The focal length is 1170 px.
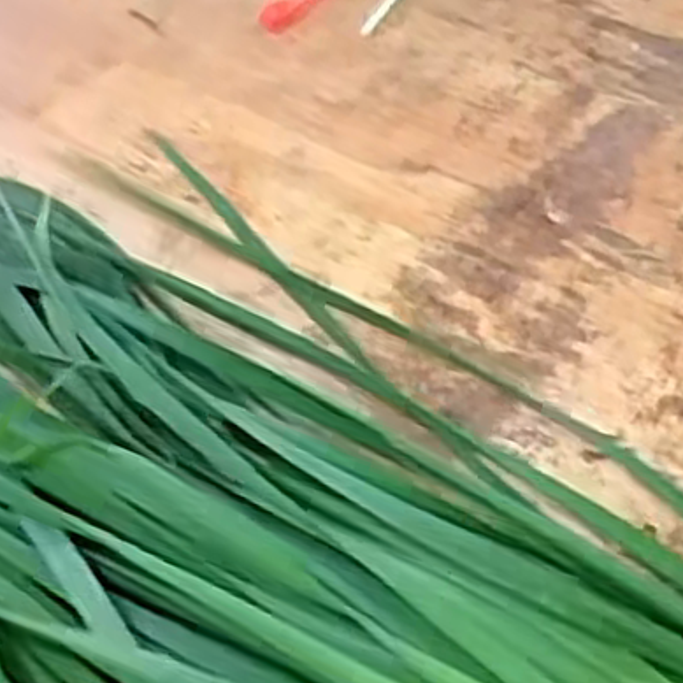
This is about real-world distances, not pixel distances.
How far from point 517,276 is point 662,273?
45 mm

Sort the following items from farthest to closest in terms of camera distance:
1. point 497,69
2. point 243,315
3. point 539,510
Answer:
point 497,69 > point 243,315 > point 539,510

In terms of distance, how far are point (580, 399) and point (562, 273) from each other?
0.155 ft

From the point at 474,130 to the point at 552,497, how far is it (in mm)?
156

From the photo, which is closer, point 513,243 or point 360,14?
point 513,243

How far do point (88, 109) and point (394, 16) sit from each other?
4.78 inches

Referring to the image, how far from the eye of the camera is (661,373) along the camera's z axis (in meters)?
0.323

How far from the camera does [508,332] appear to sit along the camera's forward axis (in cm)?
34.4

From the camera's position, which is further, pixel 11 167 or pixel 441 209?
pixel 11 167

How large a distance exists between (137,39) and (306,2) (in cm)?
6.9

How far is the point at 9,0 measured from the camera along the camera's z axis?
1.661 feet

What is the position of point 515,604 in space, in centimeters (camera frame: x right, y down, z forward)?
(3.8, 5.6, 25.5)

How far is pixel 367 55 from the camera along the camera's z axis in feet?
1.436

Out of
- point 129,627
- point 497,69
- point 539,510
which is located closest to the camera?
point 129,627

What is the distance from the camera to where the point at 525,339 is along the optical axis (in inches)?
13.44

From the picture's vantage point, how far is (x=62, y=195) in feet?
1.373

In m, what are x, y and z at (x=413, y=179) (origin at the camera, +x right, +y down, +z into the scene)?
(0.024, -0.055, 0.392)

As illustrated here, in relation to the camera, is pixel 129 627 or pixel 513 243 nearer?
pixel 129 627

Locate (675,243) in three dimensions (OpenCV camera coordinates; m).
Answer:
(0.103, -0.030, 0.352)

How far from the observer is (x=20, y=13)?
500 mm

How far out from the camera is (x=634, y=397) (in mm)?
321

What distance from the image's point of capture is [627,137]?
0.384m

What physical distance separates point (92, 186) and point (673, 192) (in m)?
0.200
